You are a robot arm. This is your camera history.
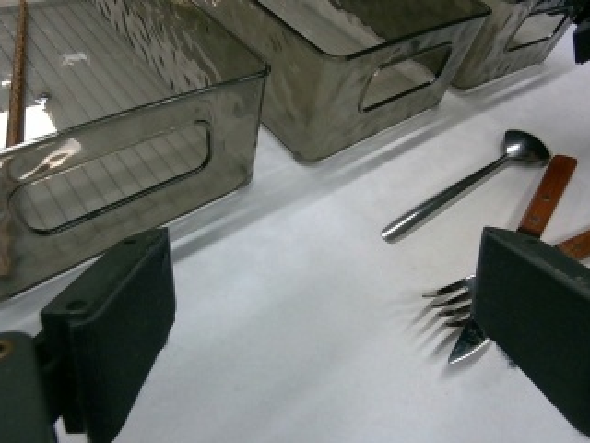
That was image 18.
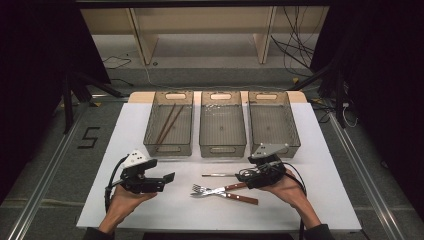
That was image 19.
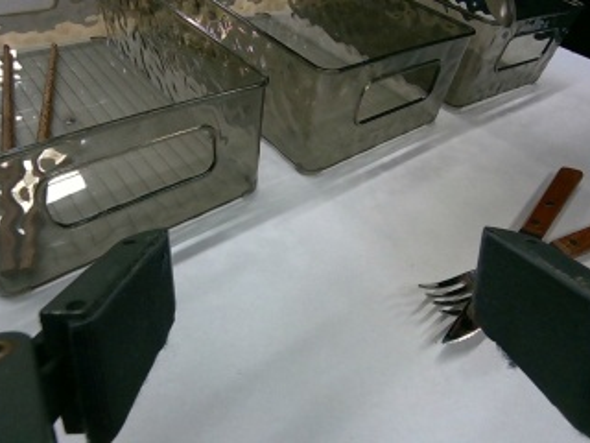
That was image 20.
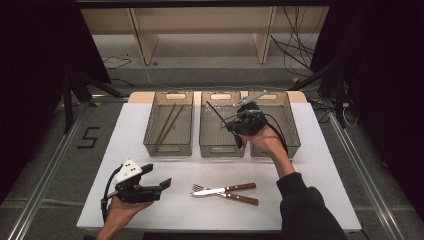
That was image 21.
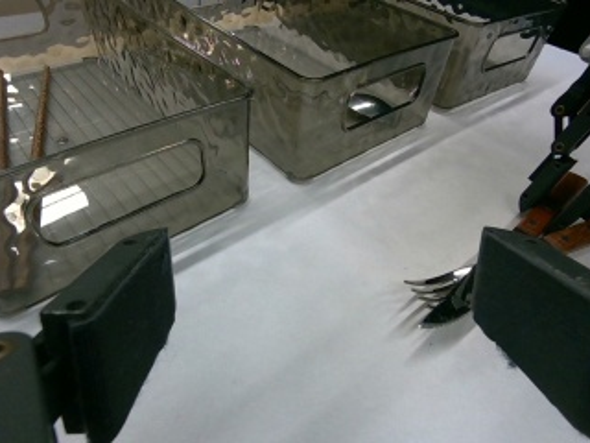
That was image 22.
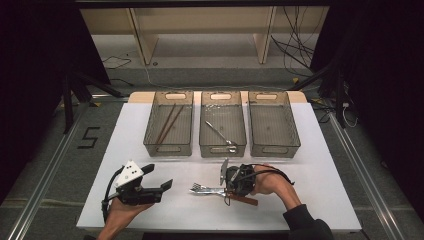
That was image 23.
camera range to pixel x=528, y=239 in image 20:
9.1 centimeters
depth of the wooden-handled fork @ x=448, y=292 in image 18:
21.4 centimeters
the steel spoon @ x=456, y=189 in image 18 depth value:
26.5 centimeters
